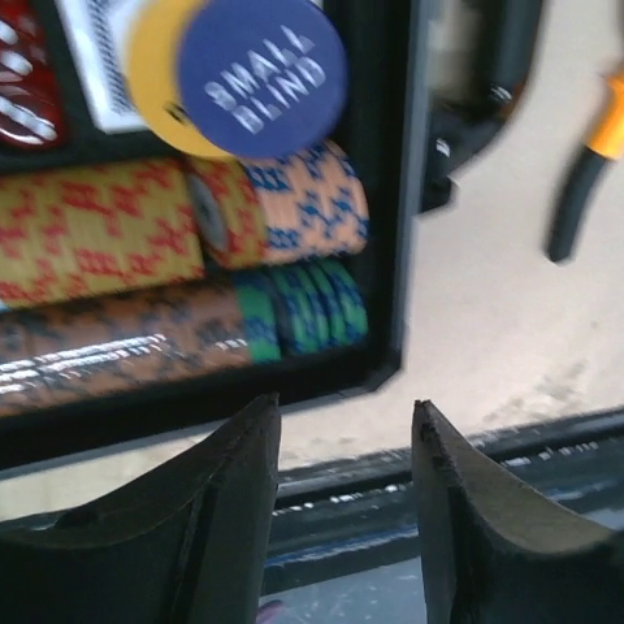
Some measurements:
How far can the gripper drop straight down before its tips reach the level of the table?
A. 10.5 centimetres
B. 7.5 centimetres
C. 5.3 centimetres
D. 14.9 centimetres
A.
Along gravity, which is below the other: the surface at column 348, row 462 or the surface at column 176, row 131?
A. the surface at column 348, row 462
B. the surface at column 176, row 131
A.
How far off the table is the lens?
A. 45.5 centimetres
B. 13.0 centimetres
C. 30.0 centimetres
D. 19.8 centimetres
D.
